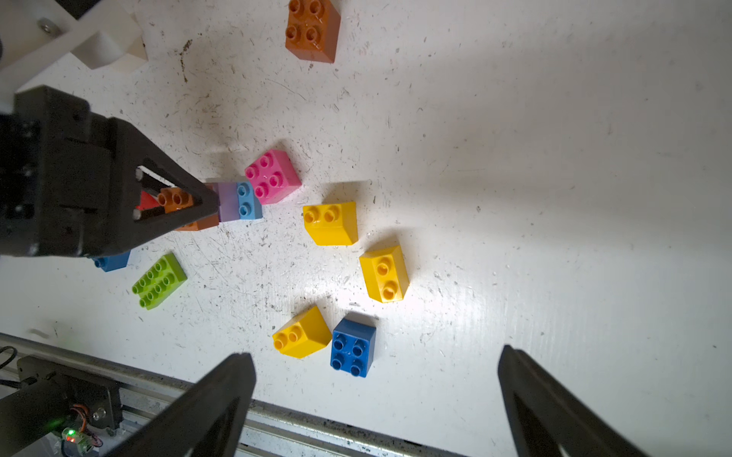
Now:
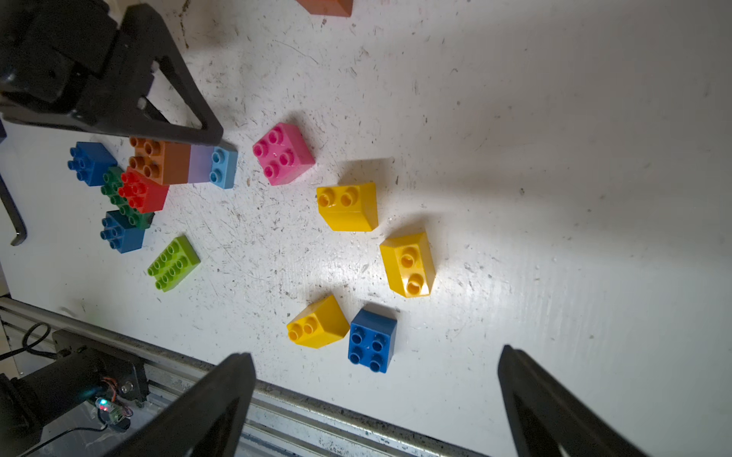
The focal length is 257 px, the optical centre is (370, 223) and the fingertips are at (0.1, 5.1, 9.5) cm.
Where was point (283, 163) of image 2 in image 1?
[273, 185]
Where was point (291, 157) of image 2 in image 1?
[280, 179]
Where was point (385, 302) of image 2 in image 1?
[365, 310]
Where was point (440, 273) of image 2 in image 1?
[414, 282]
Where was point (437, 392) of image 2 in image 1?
[414, 395]
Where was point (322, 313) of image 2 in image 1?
[306, 323]
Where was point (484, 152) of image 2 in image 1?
[446, 176]
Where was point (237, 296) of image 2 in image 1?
[223, 311]
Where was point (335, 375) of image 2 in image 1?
[318, 385]
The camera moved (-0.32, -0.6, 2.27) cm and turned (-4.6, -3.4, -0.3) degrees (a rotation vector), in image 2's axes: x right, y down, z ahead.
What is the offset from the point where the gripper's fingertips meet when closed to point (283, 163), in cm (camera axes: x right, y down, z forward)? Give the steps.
In image 1: (273, 185)
Lens distortion: small
With the camera's turn undone = (273, 185) rotated by (4.6, 3.4, 0.3) degrees = (289, 164)
Shift in x = 289 - 283 = 6 px, too small to triangulate
Estimated depth: about 18.1 cm
Right of the camera: about -6.1 cm
Down from the camera: about -4.0 cm
From the fingertips = (right, down, depth) - fingertips = (-6.1, -4.0, 18.1) - (0.1, 5.1, 9.5) = (-6.2, -9.1, 8.6) cm
If I closed now, would that point be between the fingertips? no
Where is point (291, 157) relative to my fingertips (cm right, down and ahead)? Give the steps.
In image 1: (280, 179)
Lens distortion: small
With the camera's turn undone = (280, 179) rotated by (4.6, 3.4, 0.3) degrees = (296, 158)
Shift in x = 296 - 291 = 5 px, too small to triangulate
Estimated depth: about 17.9 cm
Right of the camera: about -5.5 cm
Down from the camera: about -4.3 cm
From the fingertips = (right, down, depth) - fingertips = (-5.5, -4.3, 17.9) - (0.1, 5.1, 9.5) = (-5.6, -9.4, 8.4) cm
If I closed now, would that point be between the fingertips? no
